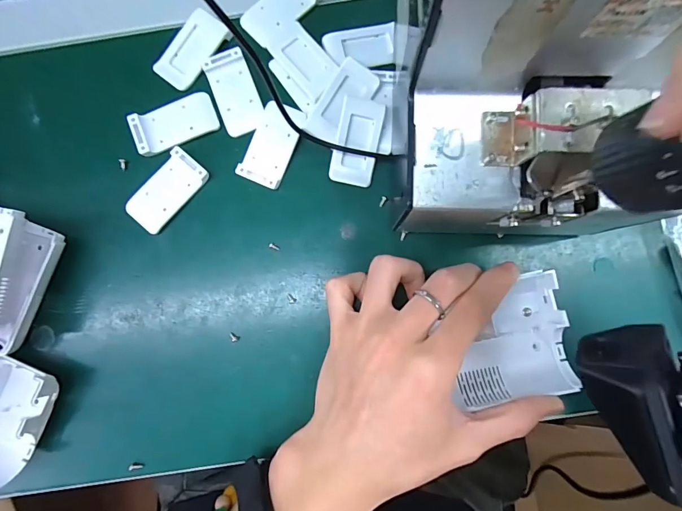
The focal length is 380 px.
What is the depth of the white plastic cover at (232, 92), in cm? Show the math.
Edges: (219, 53), (249, 132)
True size ≈ 5.7 cm
Size in pixels = sqrt((249 - 219)^2 + (132 - 53)^2) = 85 px
Distance from the camera = focal length * true size / size in pixels = 380 * 5.7 / 85 = 25.5 cm
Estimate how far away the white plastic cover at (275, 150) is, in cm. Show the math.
Edges: (288, 106), (255, 182)
True size ≈ 5.5 cm
Size in pixels = sqrt((288 - 255)^2 + (182 - 106)^2) = 83 px
Distance from the camera = focal length * true size / size in pixels = 380 * 5.5 / 83 = 25.2 cm
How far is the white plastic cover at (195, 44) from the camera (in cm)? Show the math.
Edges: (215, 17), (167, 82)
True size ≈ 5.6 cm
Size in pixels = sqrt((215 - 167)^2 + (82 - 17)^2) = 81 px
Distance from the camera = focal length * true size / size in pixels = 380 * 5.6 / 81 = 26.3 cm
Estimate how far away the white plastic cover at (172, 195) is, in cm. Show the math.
Edges: (194, 159), (138, 223)
True size ≈ 5.6 cm
Size in pixels = sqrt((194 - 138)^2 + (223 - 159)^2) = 85 px
Distance from the camera = focal length * true size / size in pixels = 380 * 5.6 / 85 = 25.0 cm
